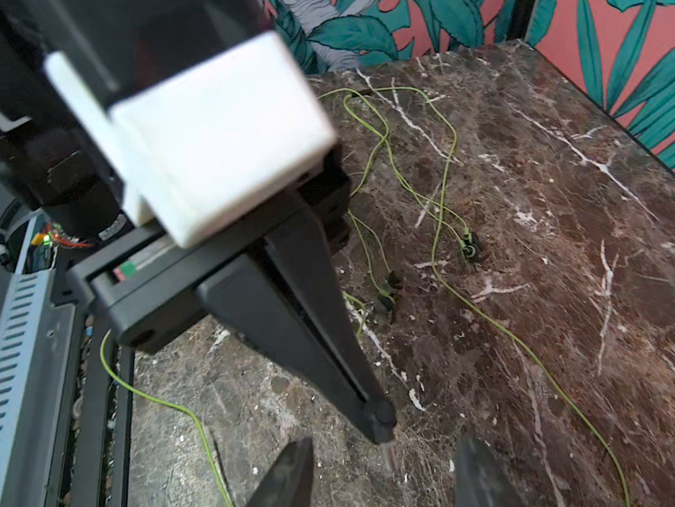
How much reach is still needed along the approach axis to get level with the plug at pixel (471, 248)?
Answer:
33.4 centimeters or so.
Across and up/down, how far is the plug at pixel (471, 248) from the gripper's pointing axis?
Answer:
Move 10.5 centimeters right and 11.4 centimeters down.
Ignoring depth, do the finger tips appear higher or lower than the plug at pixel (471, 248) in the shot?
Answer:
In the shot, the finger tips appear lower than the plug at pixel (471, 248).
